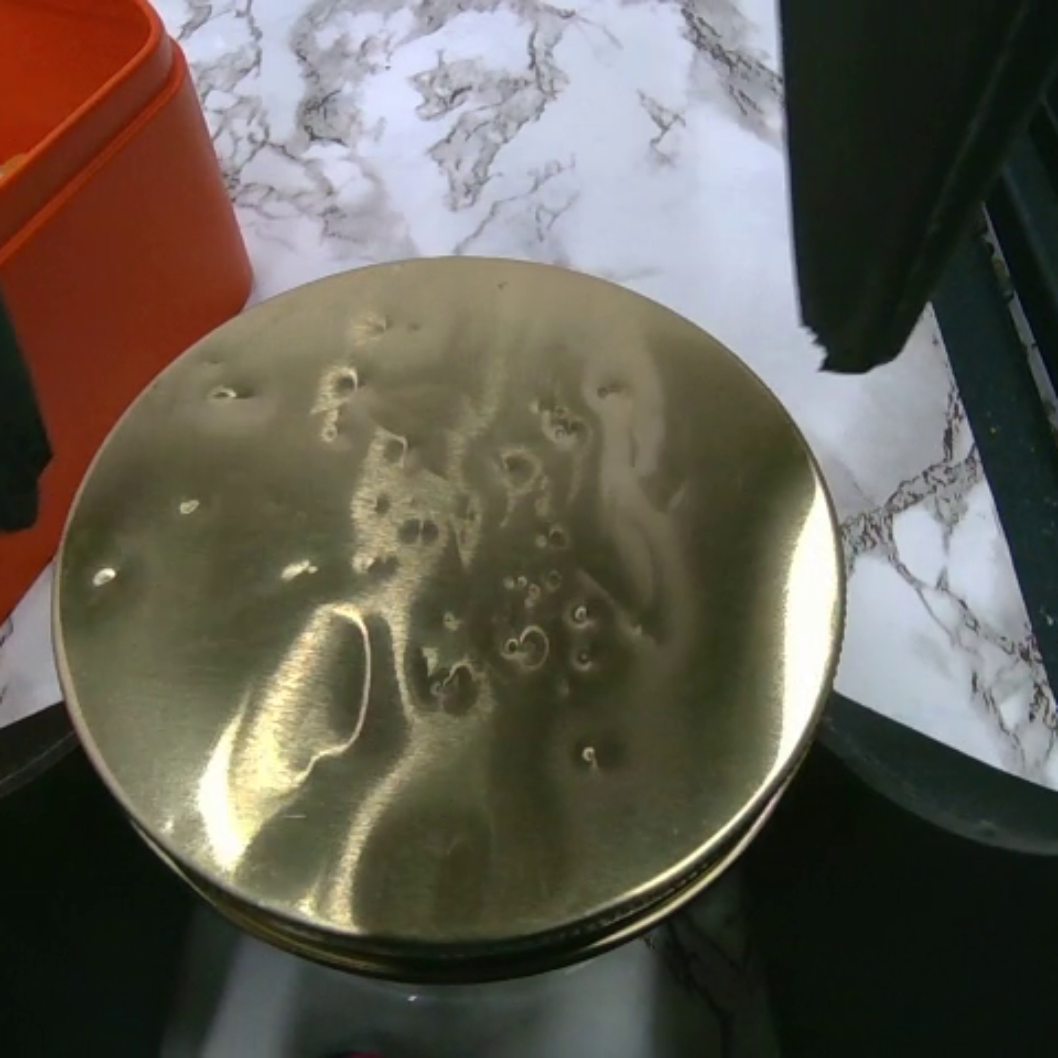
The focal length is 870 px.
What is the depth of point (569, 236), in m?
0.216
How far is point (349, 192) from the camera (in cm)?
22.5
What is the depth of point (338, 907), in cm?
7.1
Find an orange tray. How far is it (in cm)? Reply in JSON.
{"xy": [124, 263], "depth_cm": 15.9}
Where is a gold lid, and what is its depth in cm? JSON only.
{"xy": [448, 596], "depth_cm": 8.5}
